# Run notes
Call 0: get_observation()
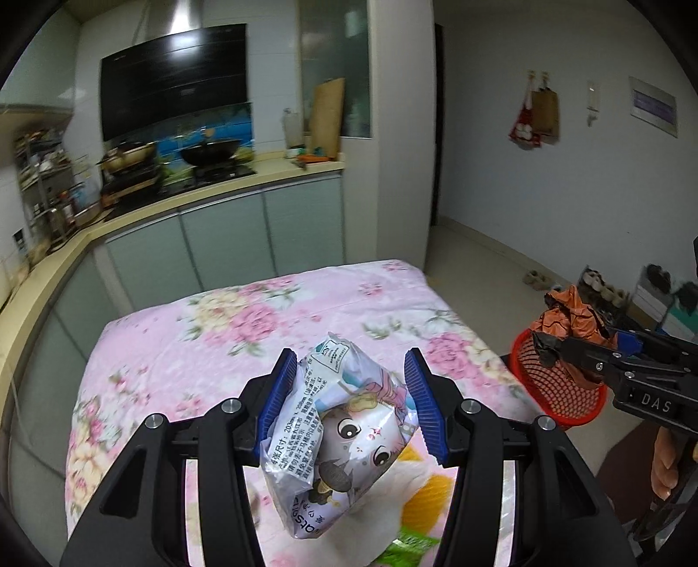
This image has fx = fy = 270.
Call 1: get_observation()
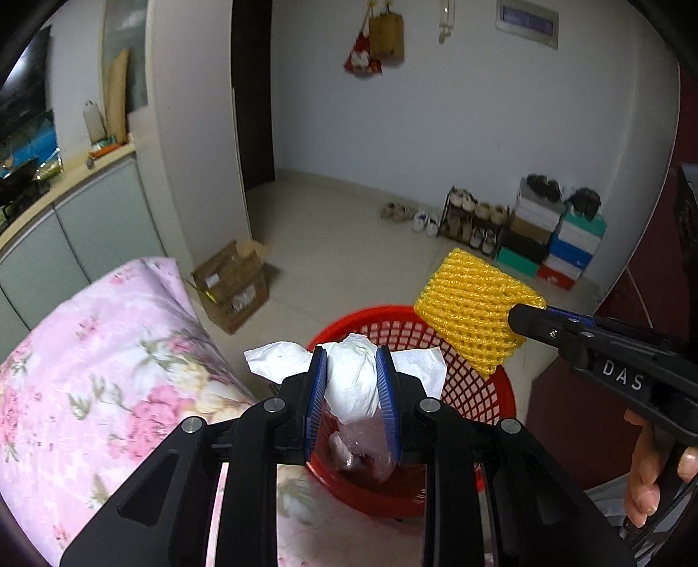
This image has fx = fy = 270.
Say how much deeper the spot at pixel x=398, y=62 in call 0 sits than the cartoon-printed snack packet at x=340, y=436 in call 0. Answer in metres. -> Approximately 0.655 m
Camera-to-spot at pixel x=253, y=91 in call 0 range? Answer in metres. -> Approximately 1.173 m
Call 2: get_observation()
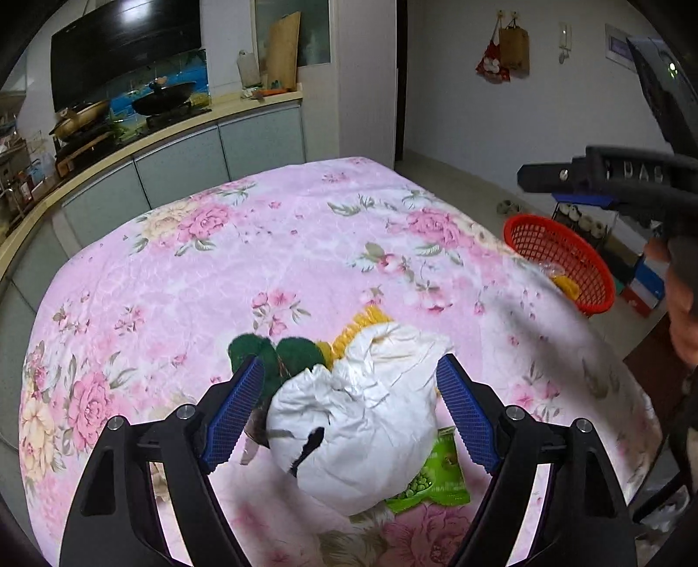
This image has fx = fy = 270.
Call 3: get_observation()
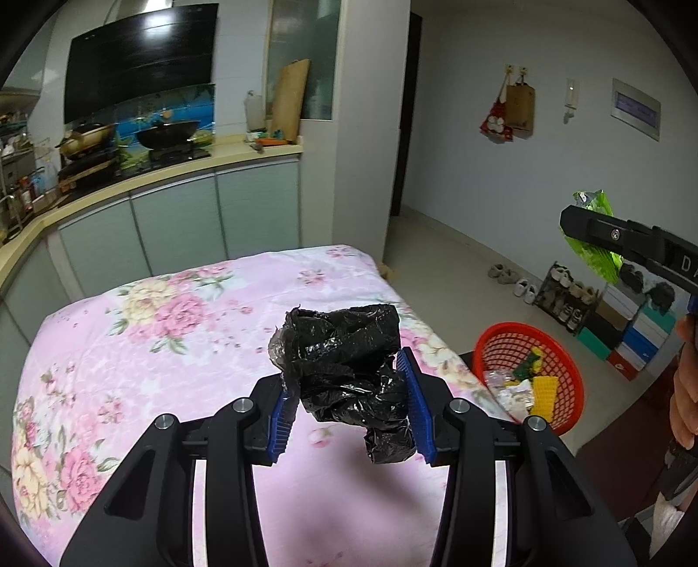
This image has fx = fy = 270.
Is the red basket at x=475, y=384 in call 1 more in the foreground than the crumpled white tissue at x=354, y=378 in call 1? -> No
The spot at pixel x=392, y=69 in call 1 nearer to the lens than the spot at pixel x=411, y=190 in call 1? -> Yes
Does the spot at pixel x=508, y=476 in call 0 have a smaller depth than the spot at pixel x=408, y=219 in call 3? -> Yes
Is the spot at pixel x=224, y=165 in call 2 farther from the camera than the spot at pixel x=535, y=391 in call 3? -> Yes
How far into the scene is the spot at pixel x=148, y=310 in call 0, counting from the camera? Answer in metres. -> Approximately 0.411 m
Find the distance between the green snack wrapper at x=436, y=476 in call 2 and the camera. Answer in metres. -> Approximately 0.114 m
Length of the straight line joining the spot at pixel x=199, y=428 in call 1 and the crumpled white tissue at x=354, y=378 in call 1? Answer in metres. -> Approximately 0.064 m
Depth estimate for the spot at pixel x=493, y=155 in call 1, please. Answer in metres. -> Approximately 1.323 m
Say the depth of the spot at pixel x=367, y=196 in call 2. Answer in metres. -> Approximately 0.348 m
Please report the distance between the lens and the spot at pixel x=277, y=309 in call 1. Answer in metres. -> Approximately 1.140 m
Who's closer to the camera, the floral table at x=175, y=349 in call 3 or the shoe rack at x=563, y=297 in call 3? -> The floral table
